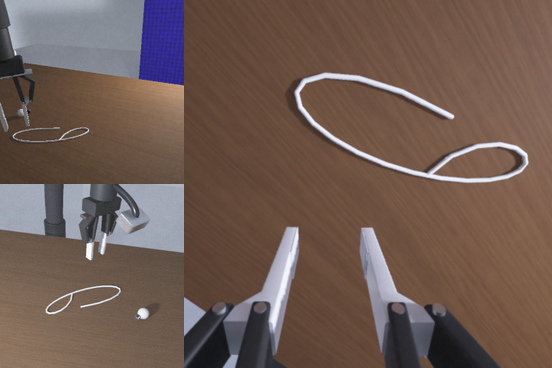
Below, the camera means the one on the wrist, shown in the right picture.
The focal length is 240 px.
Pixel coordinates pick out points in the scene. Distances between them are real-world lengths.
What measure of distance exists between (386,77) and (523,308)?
0.313 metres

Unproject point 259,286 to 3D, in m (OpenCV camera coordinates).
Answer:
(-0.122, 0.114, 0.249)

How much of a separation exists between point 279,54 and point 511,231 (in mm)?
274

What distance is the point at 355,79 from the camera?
18.7 centimetres

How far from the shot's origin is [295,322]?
10.92 inches

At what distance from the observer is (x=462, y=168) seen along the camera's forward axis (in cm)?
23.5

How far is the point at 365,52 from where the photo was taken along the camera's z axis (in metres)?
0.184

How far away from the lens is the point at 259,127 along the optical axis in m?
0.189

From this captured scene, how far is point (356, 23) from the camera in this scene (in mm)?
175

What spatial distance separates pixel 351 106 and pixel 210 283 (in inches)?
9.39

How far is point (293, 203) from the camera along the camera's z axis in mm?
220

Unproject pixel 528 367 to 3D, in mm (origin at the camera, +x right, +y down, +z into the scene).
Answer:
(215, 253, 370)

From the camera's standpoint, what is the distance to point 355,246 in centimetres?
24.9

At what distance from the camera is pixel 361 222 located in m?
0.240

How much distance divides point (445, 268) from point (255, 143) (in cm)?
23.6

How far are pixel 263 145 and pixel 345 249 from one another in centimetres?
13.2

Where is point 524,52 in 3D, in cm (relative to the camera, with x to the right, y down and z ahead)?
(11.7, -10.1, 20.6)
